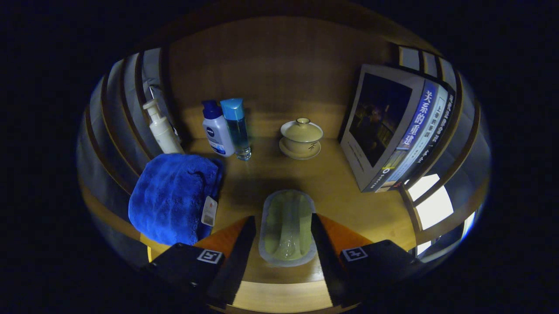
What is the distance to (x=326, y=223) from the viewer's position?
0.393ft

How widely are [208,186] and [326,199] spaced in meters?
0.192

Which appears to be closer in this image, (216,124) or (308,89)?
(216,124)

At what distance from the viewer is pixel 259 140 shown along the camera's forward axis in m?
0.351

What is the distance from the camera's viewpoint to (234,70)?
0.218 metres

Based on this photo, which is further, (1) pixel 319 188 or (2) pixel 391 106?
(1) pixel 319 188

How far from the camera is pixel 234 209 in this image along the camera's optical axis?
0.210 m

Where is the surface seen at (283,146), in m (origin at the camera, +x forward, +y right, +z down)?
(0.301, -0.002, -0.041)

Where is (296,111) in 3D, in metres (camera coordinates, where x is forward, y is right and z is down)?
(0.306, 0.029, -0.135)

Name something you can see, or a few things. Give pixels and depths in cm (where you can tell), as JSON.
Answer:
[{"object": "clear blue bottle", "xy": [236, 128]}, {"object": "wooden countertop", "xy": [349, 200], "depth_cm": 22.6}, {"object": "folded blue towel", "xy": [174, 196], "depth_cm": 15.0}, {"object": "blue cap", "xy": [211, 110], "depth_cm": 21.6}, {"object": "saucer", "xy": [300, 155], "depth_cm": 28.6}, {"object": "pale green oblong pack", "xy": [288, 226], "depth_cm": 14.4}]

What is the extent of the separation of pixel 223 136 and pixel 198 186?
0.128 metres

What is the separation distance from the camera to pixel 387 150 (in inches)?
6.73

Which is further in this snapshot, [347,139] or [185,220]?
[347,139]

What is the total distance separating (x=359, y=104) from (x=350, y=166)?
6.12 inches

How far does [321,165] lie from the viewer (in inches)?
11.44

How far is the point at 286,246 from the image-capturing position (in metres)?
0.133

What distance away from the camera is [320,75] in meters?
0.234

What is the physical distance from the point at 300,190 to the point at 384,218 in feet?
0.563
